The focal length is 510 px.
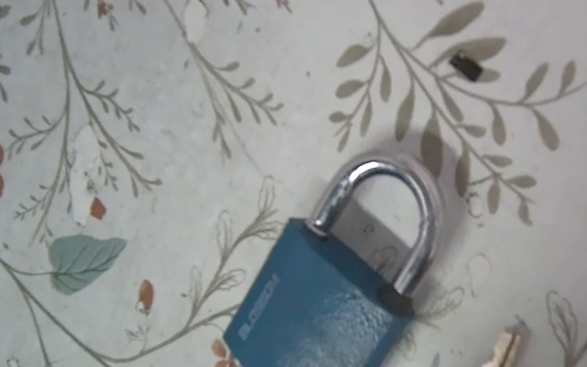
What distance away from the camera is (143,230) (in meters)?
0.17

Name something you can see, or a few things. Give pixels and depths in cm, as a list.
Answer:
- glossy blue padlock [320, 327]: 11.8 cm

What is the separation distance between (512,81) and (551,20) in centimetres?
1.5

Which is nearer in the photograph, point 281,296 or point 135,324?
point 281,296

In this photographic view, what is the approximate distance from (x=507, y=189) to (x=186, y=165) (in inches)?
3.64

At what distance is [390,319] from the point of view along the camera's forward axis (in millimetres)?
109

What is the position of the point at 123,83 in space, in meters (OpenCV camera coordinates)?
(-0.046, -0.027, 0.176)

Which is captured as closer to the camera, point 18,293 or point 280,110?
point 280,110

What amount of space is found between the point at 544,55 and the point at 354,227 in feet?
0.20

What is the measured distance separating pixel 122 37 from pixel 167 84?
22mm

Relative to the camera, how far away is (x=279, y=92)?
145 mm

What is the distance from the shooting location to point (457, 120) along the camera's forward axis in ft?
0.38

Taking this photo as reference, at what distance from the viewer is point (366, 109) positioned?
0.425ft

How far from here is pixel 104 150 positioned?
18.0cm

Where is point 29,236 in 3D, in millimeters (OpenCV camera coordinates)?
(-79, 18, 197)

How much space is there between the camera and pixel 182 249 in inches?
6.35

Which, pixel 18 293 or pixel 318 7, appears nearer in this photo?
pixel 318 7

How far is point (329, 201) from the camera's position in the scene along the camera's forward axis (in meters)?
0.13
